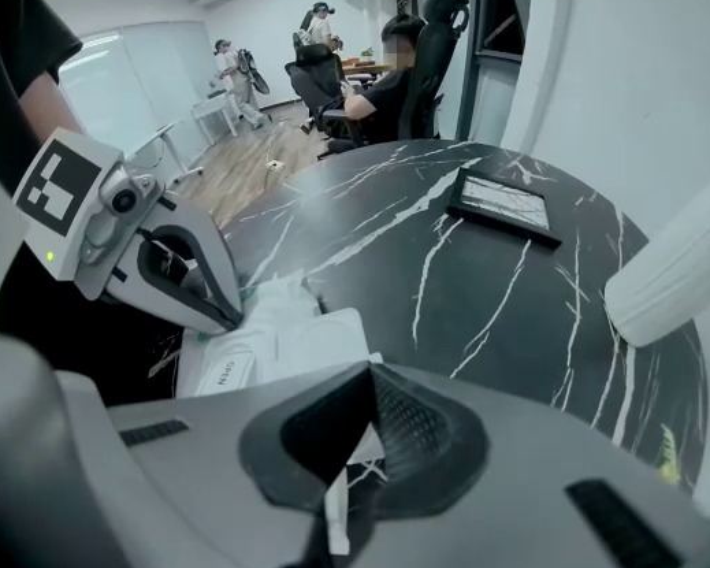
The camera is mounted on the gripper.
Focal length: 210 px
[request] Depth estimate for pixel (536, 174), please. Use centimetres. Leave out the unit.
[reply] 26.9
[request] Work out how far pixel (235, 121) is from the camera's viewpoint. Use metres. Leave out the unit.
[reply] 3.187
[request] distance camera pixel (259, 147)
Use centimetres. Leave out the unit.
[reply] 228.2
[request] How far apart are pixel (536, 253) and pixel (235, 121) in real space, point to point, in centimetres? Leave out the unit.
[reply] 517.4
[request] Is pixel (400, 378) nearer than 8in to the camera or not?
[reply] Yes
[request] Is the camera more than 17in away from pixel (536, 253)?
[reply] No
